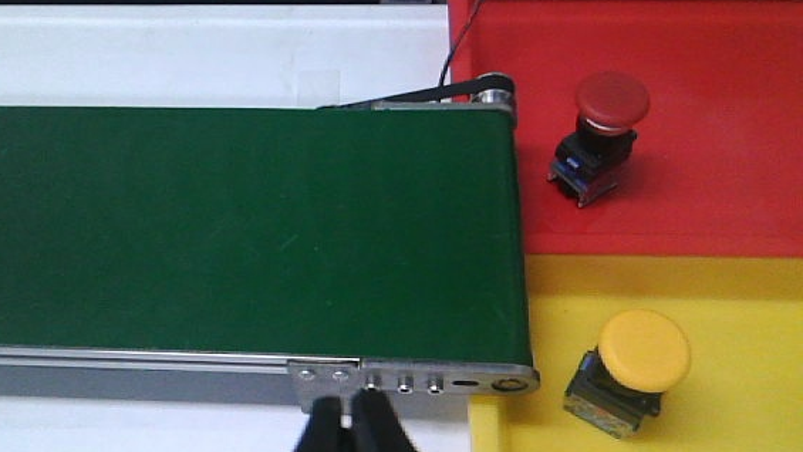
Prompt: If you cut the photo in half but wanted to keep the part of the red tray @ 699,20, which half would you throw away, left or right?
Response: left

Prompt: A horizontal line sweeps down the photo from the top edge. Which of the red button @ 611,98 or the yellow button @ 643,347 does it touch first?
Response: the red button

